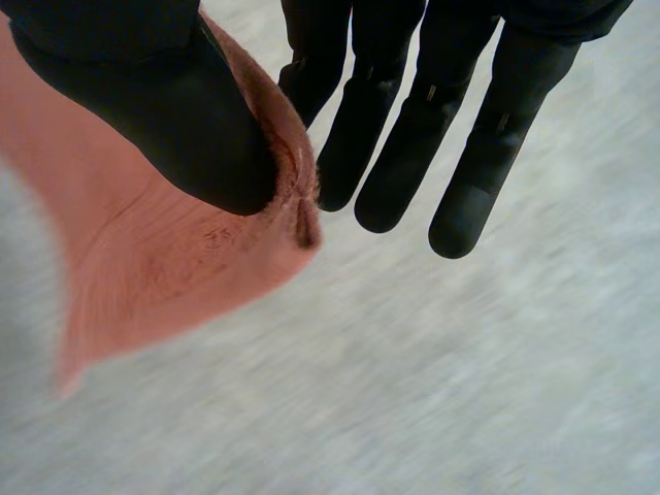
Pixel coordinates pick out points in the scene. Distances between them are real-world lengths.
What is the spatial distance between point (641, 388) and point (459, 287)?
1.296 ft

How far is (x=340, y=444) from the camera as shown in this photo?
0.544 metres

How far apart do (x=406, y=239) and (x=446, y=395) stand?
0.234 metres

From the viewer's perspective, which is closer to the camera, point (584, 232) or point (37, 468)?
point (37, 468)

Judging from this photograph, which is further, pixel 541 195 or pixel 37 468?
pixel 541 195

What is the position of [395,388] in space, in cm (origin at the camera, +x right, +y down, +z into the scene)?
(9.7, 20.2, 56.9)

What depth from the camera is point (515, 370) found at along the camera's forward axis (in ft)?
2.042

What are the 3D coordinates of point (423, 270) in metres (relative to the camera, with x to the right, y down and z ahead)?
(0.140, 0.039, 0.589)

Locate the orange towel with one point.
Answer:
[155, 269]

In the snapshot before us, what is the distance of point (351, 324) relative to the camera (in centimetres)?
55.6

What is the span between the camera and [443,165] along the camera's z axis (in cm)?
61.6

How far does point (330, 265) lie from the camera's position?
553mm

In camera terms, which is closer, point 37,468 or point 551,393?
point 37,468

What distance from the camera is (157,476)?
477mm

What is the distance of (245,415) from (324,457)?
0.401 feet

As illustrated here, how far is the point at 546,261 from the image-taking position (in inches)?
25.60

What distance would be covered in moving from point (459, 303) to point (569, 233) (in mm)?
239

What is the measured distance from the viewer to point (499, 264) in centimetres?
62.6
